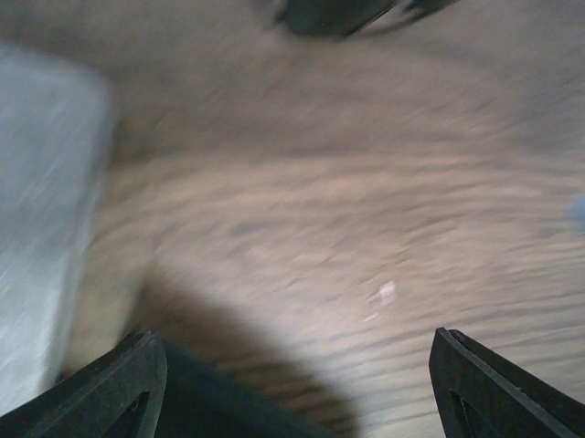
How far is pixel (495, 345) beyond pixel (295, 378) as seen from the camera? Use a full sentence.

The additional distance from the camera to pixel (495, 345), beyond pixel (295, 378), is 4.3 cm.

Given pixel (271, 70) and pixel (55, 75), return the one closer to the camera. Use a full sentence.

Of pixel (271, 70) and pixel (55, 75), nearest the camera position is pixel (55, 75).

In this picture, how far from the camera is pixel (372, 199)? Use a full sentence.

Along the camera's viewing axis, pixel (372, 199) is 20.2 cm out.

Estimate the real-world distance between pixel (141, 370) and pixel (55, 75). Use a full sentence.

The 3D distance between pixel (141, 370) and pixel (55, 75) comes to 13.6 cm.

